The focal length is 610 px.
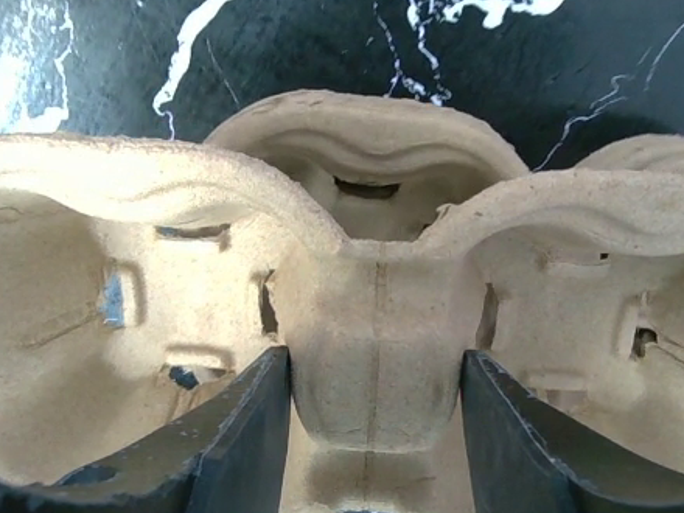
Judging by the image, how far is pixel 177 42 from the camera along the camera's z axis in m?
0.22

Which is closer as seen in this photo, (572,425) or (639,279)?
(572,425)

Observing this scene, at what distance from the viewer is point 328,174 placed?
183mm

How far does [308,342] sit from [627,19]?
172 millimetres

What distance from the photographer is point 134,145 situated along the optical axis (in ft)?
0.40

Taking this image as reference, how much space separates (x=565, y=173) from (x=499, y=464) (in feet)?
0.19

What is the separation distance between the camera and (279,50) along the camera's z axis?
22.0 cm

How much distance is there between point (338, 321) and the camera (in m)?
0.13

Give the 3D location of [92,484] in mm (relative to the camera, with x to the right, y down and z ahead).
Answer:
(-29, 26, 70)

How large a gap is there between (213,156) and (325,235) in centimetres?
2.7

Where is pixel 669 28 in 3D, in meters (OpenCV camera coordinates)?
(0.119, -0.083, 0.217)

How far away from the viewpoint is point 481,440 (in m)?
0.12

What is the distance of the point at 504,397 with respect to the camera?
0.10m

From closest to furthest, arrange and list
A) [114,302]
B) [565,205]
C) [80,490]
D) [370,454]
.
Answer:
[80,490] → [565,205] → [370,454] → [114,302]

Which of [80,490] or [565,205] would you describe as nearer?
[80,490]

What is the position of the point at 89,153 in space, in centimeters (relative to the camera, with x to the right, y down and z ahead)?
(-4.9, -2.0, 12.2)

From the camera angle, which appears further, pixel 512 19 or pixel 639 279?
pixel 512 19

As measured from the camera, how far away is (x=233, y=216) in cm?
15.3

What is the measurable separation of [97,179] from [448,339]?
8.0cm

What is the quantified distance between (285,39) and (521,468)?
0.18m

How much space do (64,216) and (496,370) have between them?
11.4 cm

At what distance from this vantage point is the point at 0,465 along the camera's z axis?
0.494 feet

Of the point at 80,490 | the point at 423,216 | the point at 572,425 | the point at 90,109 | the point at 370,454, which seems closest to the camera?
the point at 80,490
